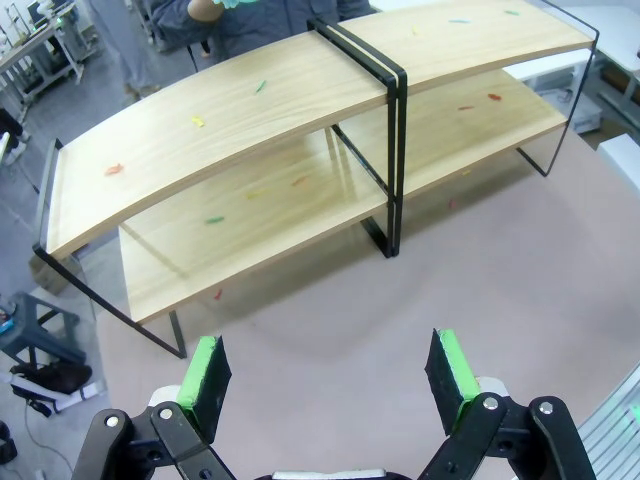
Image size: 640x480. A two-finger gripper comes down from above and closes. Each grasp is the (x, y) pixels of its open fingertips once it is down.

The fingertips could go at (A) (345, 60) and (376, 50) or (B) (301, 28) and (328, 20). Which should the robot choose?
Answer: A

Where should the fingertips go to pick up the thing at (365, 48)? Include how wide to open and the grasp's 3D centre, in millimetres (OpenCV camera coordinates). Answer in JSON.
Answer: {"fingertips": [[330, 57], [373, 42]], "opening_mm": 61, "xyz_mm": [39, -236, 394]}

